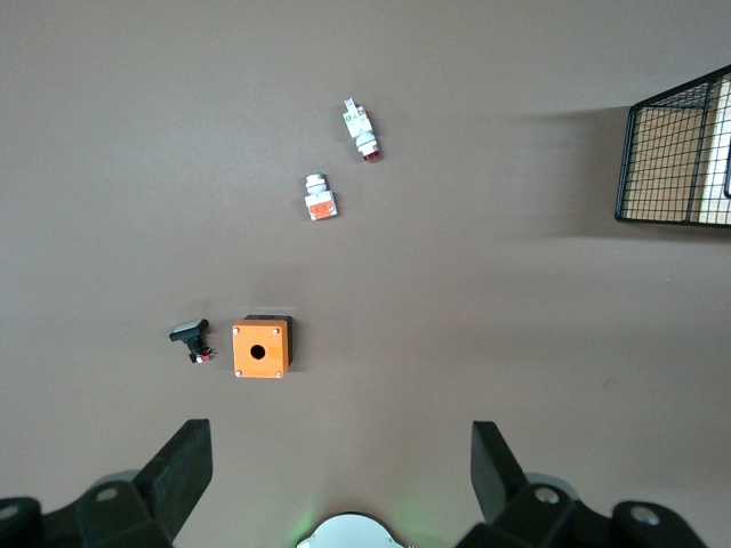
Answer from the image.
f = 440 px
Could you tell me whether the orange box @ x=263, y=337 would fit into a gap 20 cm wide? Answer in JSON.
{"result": true}
